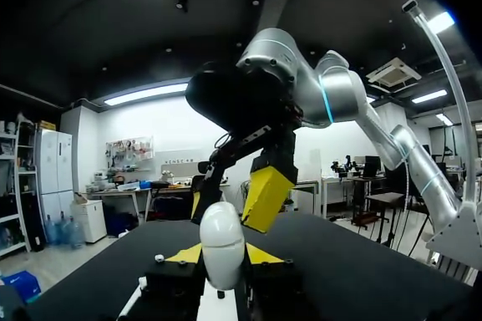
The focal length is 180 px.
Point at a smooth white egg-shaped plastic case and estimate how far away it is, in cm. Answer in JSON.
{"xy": [223, 235], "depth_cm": 9.5}
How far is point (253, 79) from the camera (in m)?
0.159
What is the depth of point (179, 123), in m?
3.110
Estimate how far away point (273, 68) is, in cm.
19.1
